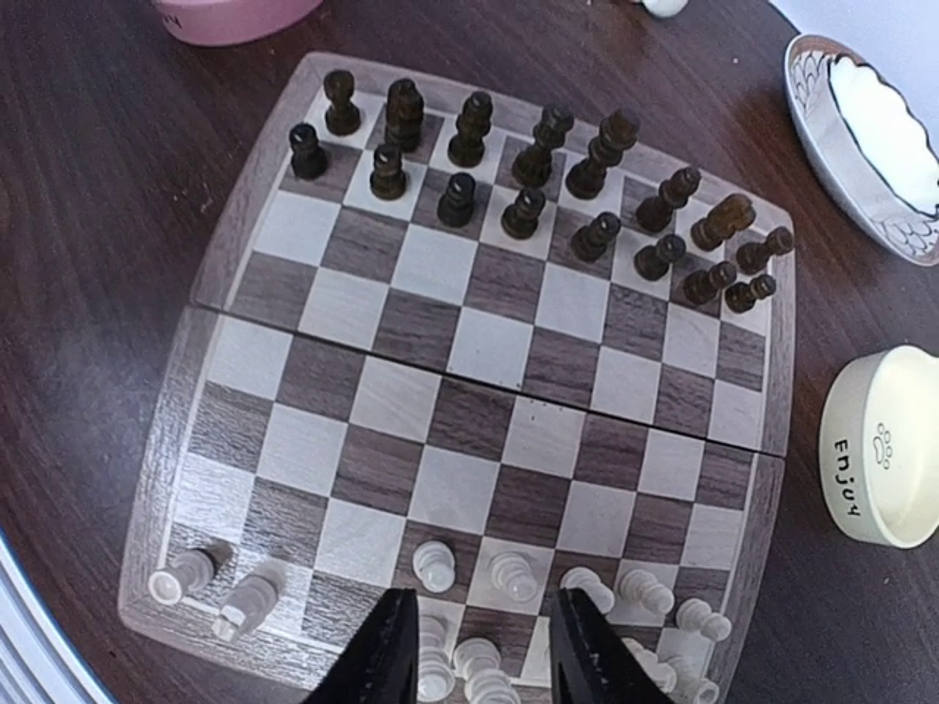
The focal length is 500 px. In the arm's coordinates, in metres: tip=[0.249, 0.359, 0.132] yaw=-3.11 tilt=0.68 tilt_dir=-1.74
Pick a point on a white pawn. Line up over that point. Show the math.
White pawn: at (696, 616)
Where the gripper would land: (448, 552)
Error right in the picture ~ 0.108 m
Error up in the picture ~ -0.040 m
Picture right, in the arm's axes = (cos(yaw), sin(yaw)) = (cos(-3.11), sin(-3.11)) = (-1.000, -0.032)
Picture up, in the arm's axes = (-sin(yaw), cos(yaw)) = (0.032, -1.000)
Move = error right * picture right + error up * picture up = 0.108 * (-1.000, -0.032) + (-0.040) * (0.032, -1.000) = (-0.109, 0.037) m
Goal = tip + move = (0.249, 0.359) + (-0.109, 0.037) = (0.140, 0.396) m
Length of the move = sqrt((-0.109)**2 + 0.037**2) = 0.115 m
Lined up to begin with (within 0.02 m)? 0.115 >= 0.02, so no
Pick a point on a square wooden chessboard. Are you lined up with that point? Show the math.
Square wooden chessboard: at (392, 380)
Where the gripper would land: (448, 552)
Error right in the picture ~ -0.020 m
Error up in the picture ~ 0.065 m
Picture right, in the arm's axes = (cos(yaw), sin(yaw)) = (cos(-3.11), sin(-3.11)) = (-1.000, -0.032)
Picture up, in the arm's axes = (-sin(yaw), cos(yaw)) = (0.032, -1.000)
Move = error right * picture right + error up * picture up = -0.020 * (-1.000, -0.032) + 0.065 * (0.032, -1.000) = (0.022, -0.064) m
Goal = tip + move = (0.249, 0.359) + (0.022, -0.064) = (0.271, 0.295) m
Length of the move = sqrt(0.022**2 + (-0.064)**2) = 0.068 m
Lined up (within 0.02 m)? 0.068 >= 0.02, so no
